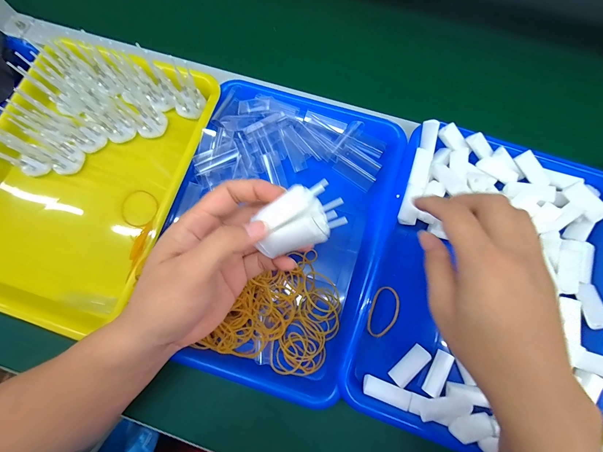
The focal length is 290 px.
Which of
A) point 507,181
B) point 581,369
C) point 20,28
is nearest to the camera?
point 581,369

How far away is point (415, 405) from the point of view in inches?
11.31

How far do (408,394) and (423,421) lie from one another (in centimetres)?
2.5

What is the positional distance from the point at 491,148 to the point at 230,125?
12.14 inches

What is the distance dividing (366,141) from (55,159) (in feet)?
1.220

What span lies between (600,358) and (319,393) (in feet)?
0.872

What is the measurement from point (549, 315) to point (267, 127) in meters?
0.320

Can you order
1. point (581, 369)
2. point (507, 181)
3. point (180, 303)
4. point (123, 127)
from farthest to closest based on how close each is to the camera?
1. point (123, 127)
2. point (507, 181)
3. point (581, 369)
4. point (180, 303)

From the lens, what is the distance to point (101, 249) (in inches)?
17.68

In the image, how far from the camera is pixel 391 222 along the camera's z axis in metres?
0.324

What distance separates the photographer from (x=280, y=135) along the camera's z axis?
360 millimetres

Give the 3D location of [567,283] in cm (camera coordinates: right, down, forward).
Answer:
(28.3, 6.1, 30.9)

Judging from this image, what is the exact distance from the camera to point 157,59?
34.3cm

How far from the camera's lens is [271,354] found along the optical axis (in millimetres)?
313

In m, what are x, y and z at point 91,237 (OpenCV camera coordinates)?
(-0.315, 0.017, 0.436)

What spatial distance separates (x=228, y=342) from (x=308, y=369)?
0.091 meters

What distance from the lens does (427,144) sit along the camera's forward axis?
34.1cm

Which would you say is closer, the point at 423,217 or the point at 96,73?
the point at 423,217

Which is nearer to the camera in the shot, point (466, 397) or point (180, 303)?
point (180, 303)

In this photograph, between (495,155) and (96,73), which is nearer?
(495,155)

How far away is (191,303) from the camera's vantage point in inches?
7.93

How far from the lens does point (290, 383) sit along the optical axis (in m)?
0.303

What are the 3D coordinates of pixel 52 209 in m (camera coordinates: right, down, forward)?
(-0.342, -0.022, 0.399)
